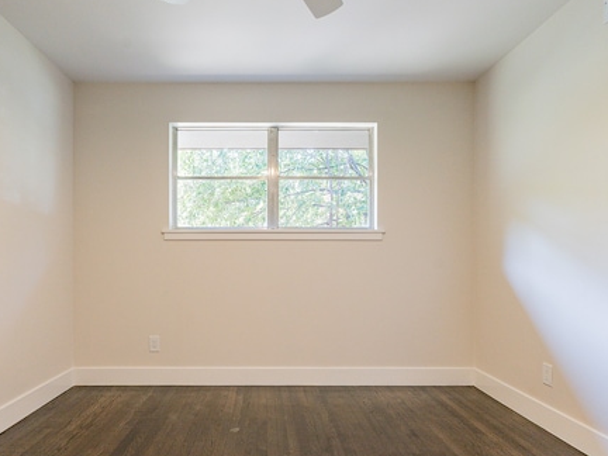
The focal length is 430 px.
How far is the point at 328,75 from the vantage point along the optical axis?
3413 mm

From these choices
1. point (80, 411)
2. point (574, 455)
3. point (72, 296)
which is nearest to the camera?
point (574, 455)

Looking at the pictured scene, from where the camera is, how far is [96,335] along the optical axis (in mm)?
3346

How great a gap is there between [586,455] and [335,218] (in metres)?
2.20

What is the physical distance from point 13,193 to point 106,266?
3.30 ft

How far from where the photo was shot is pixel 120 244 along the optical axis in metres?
3.40

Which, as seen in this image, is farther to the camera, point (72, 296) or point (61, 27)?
point (72, 296)

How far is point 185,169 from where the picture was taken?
359 cm

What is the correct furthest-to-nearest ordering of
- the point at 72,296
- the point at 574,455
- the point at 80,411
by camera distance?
the point at 72,296, the point at 80,411, the point at 574,455

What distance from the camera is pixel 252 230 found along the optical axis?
353 centimetres

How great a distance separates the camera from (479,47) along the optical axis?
3051 mm

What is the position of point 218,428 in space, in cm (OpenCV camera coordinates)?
(-51, 120, 251)

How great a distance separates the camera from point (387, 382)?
3.49 metres

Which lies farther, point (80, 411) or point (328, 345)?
point (328, 345)

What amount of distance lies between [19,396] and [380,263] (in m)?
2.71

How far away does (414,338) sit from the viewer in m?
3.55

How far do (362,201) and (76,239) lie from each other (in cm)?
238

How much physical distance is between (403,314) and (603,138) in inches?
72.4

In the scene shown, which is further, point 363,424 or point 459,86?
point 459,86

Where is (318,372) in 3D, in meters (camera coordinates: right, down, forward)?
(0.11, 1.16, 3.45)

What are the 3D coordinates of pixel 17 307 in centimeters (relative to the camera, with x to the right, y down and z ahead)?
(-180, 50, 257)

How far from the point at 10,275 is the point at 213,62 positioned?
1973 millimetres

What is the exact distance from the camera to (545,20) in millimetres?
2738
